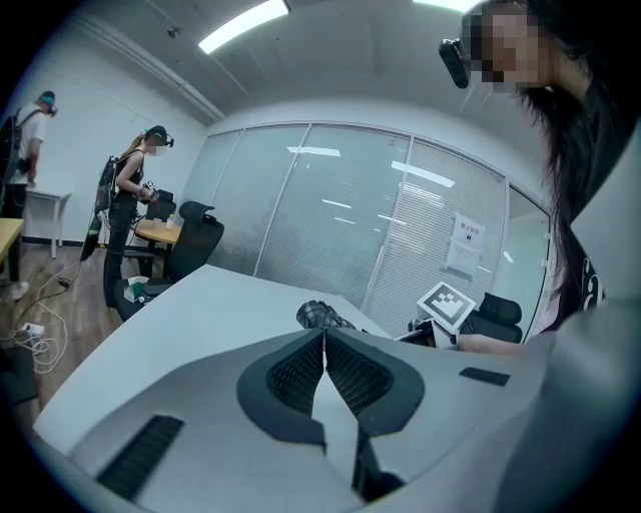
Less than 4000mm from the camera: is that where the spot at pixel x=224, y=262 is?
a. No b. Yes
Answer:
b
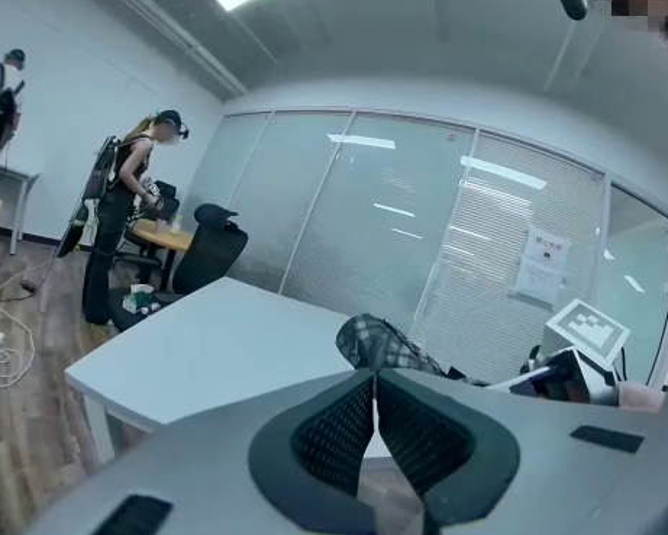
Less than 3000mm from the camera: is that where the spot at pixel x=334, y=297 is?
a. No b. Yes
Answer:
b
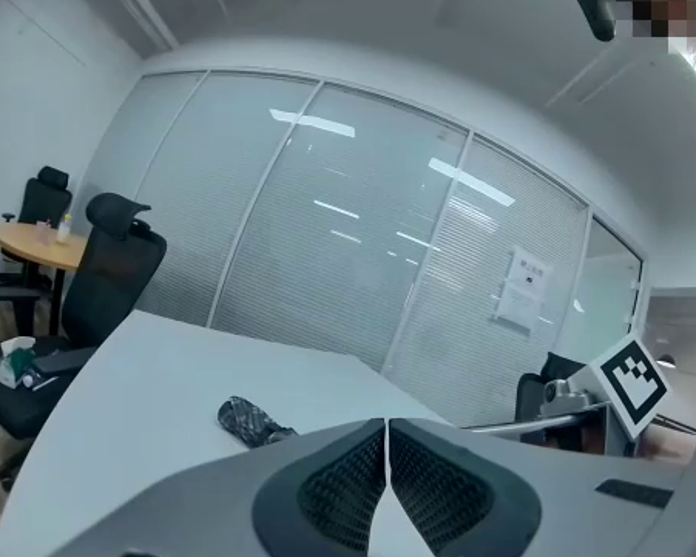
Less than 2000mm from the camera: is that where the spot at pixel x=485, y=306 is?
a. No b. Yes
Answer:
b
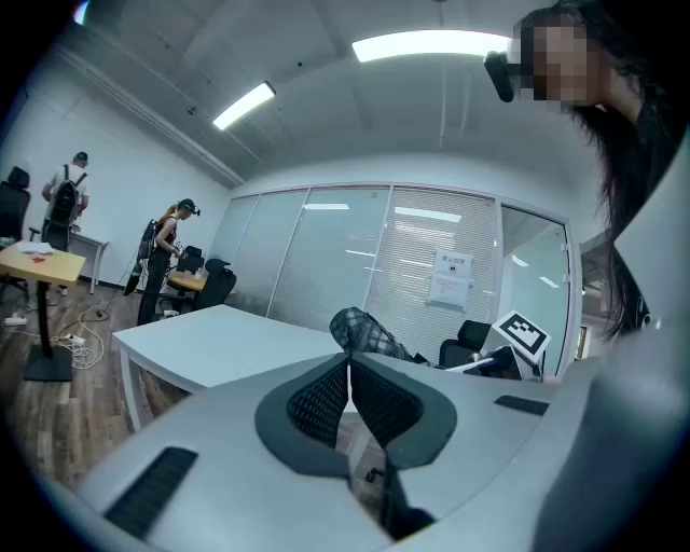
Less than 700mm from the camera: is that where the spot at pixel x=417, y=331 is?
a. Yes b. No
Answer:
b
